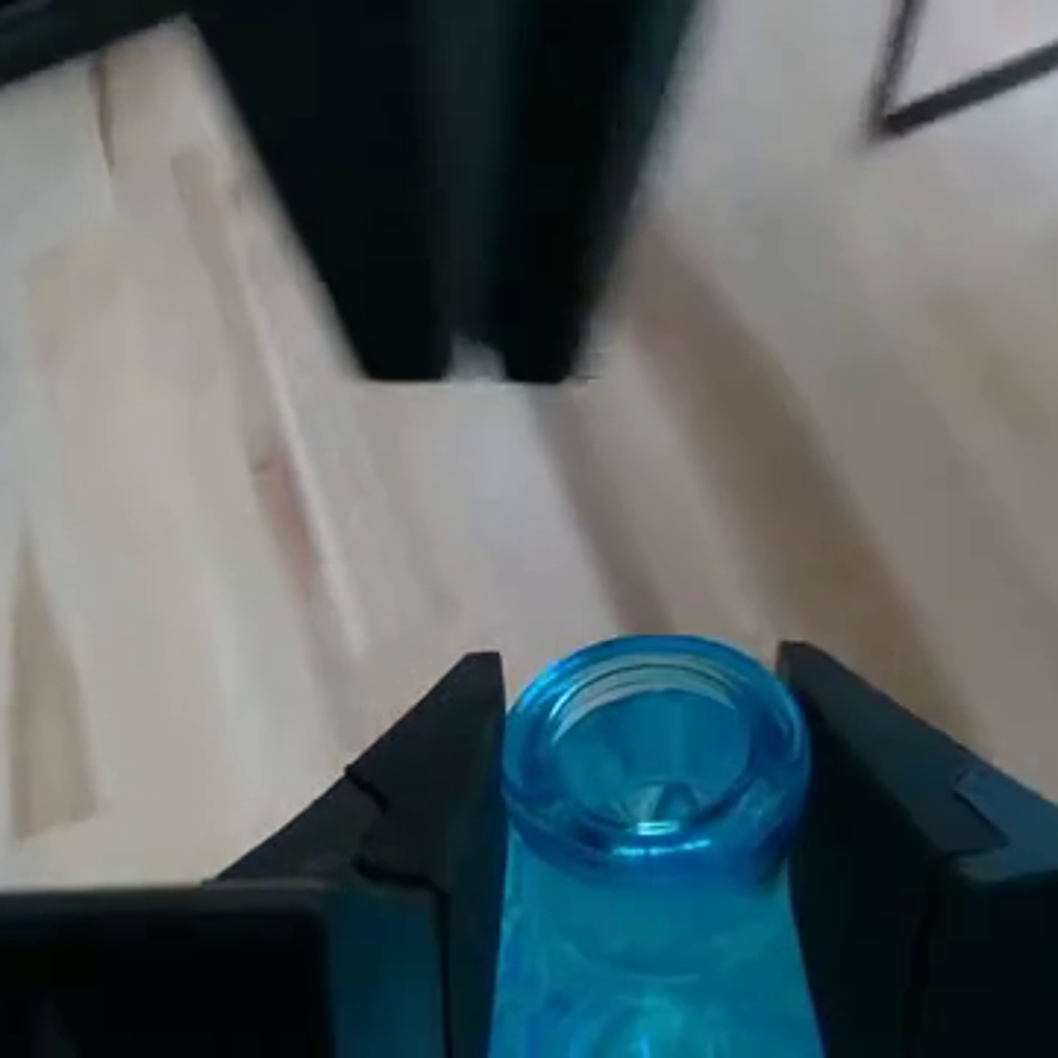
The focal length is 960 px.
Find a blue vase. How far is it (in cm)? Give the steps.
Position in the image: (656, 745)
Edges: (512, 846), (786, 846)
Size in pixels = 786 - 512 = 274 px
Physical size ≈ 2.6 cm
Distance = focal length * physical size / size in pixels = 960 * 2.6 / 274 = 9.1 cm
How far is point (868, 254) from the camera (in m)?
0.348
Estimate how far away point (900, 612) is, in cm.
29.8
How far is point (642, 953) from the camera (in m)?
0.097
